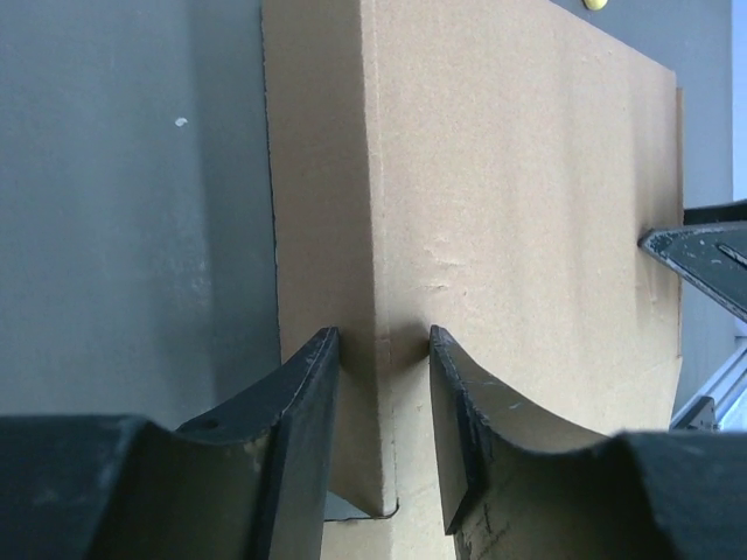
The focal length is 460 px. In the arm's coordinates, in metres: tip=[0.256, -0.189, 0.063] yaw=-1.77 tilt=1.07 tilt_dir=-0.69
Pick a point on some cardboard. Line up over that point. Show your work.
Cardboard: at (473, 152)
Where the gripper would land: (382, 339)
Offset right in the picture: about 0.034 m
Offset up in the picture: about 0.065 m
Picture right, in the arm's axes = (cos(yaw), sin(yaw)) = (cos(-1.77), sin(-1.77)) = (-0.198, -0.980)
Picture up, in the arm's axes = (-sin(yaw), cos(yaw)) = (0.980, -0.198)
Move = offset right * picture right + offset up * picture up = 0.034 * (-0.198, -0.980) + 0.065 * (0.980, -0.198) = (0.057, -0.046) m
Target = tip + move = (0.256, -0.189) + (0.057, -0.046) = (0.313, -0.235) m
Distance to move = sqrt(0.057^2 + (-0.046)^2) = 0.073 m
Lined up before the move (within 0.02 m)? 0.073 >= 0.02, so no
